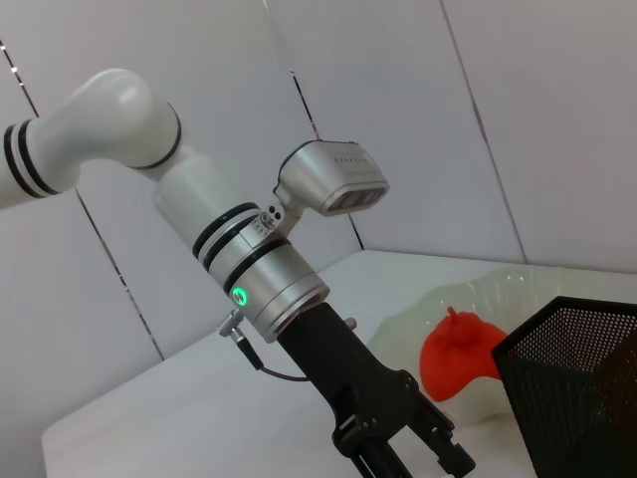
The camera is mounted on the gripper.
For this image, determine the depth of point (136,422).
=> 775 millimetres
For this image, determine the depth of point (145,412).
=> 797 millimetres
For this image, determine the depth of point (525,264).
=> 771 millimetres
For this image, determine the depth of point (294,329).
=> 397 millimetres
For this image, determine the depth of point (531,182).
=> 701 millimetres
